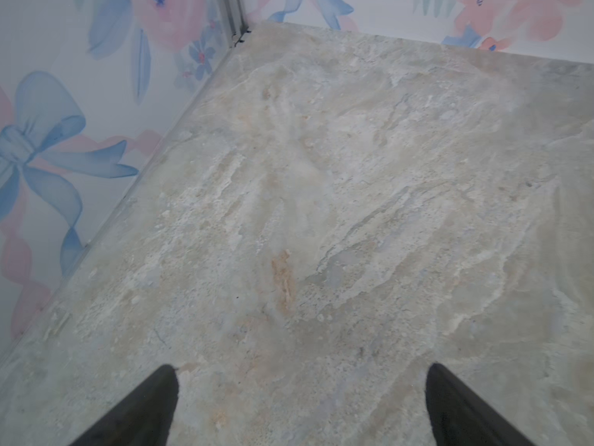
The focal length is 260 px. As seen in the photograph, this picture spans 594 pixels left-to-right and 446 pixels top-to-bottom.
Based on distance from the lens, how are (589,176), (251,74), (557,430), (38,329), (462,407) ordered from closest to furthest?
(462,407), (557,430), (38,329), (589,176), (251,74)

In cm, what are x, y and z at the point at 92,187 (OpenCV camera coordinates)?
(-23.8, -3.8, 31.0)

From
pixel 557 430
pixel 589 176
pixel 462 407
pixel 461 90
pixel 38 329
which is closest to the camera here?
pixel 462 407

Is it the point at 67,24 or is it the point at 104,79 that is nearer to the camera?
the point at 67,24

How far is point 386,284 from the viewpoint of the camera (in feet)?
0.757

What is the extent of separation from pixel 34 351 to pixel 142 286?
0.097 metres

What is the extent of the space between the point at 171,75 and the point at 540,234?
48.0cm

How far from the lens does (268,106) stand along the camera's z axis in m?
0.357

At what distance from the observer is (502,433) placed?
0.200 ft

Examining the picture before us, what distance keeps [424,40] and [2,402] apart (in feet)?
2.047

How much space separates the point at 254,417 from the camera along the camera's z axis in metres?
0.193

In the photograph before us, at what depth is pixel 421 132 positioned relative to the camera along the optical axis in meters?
0.314

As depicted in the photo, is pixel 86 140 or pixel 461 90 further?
pixel 461 90

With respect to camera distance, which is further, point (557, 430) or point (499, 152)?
point (499, 152)

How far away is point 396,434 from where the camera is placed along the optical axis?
181mm

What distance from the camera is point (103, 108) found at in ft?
1.001

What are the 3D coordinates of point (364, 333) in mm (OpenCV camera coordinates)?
(57, 86, 214)

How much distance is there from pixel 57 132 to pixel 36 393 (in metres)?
0.223

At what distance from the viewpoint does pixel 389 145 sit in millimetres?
307

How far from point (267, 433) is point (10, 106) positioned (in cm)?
33.1

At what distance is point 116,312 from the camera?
0.785 feet

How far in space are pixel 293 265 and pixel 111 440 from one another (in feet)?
0.620

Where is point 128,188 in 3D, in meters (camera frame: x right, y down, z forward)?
(-0.223, -0.043, 0.352)
